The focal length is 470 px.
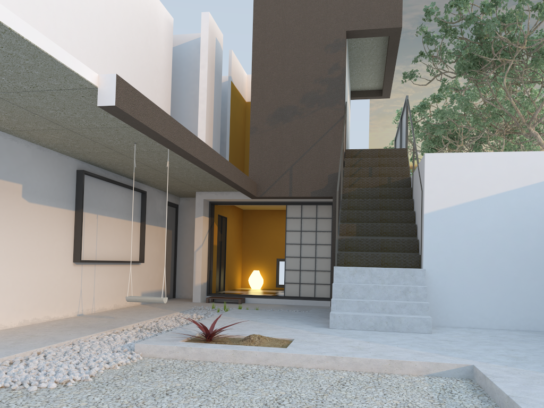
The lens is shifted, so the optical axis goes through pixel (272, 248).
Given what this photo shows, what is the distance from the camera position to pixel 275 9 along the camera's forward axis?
880 cm

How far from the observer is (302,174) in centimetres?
860

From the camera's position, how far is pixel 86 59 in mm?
6683

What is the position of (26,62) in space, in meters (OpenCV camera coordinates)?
(-1.73, -1.31, 3.30)

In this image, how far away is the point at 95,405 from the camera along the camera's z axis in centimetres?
279

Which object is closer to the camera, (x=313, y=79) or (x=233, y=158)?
(x=313, y=79)

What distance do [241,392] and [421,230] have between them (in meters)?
4.01

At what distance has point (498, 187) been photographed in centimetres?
596

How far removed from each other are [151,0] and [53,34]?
10.9ft

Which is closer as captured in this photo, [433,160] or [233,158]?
[433,160]

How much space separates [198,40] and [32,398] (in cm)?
918

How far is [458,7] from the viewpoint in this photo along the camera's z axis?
810 cm

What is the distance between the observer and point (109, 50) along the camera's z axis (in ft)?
23.9

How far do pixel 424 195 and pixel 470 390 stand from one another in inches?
130

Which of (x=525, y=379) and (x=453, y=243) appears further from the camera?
(x=453, y=243)

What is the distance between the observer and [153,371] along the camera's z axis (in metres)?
3.67

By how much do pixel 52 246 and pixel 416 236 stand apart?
16.3ft

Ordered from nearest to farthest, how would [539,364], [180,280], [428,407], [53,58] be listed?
1. [428,407]
2. [53,58]
3. [539,364]
4. [180,280]

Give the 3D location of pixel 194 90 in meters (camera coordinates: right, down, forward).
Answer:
(-1.69, -3.46, 10.25)

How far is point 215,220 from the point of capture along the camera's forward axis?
10.1 metres

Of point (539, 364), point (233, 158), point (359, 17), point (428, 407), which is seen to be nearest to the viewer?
point (428, 407)

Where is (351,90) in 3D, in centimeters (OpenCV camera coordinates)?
(203, -401, 1188)

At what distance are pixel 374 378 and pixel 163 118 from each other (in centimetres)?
313
